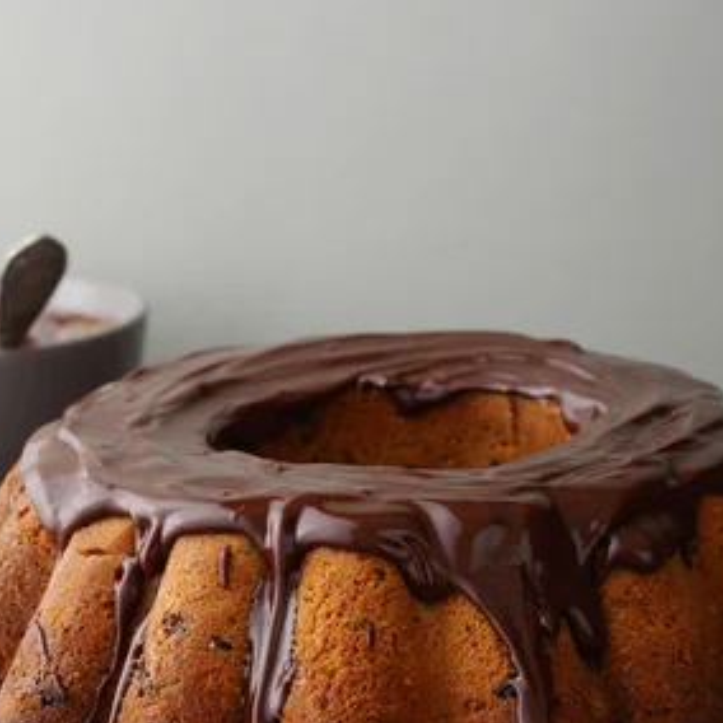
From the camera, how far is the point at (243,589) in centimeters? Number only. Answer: 75.8
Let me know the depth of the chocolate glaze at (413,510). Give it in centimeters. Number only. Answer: 74.9
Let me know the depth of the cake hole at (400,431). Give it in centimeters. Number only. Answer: 87.5
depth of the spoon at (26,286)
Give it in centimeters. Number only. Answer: 100.9
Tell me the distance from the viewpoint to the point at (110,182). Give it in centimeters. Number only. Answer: 112.5
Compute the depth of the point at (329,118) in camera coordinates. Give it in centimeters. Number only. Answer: 110.8
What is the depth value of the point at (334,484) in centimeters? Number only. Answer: 76.1
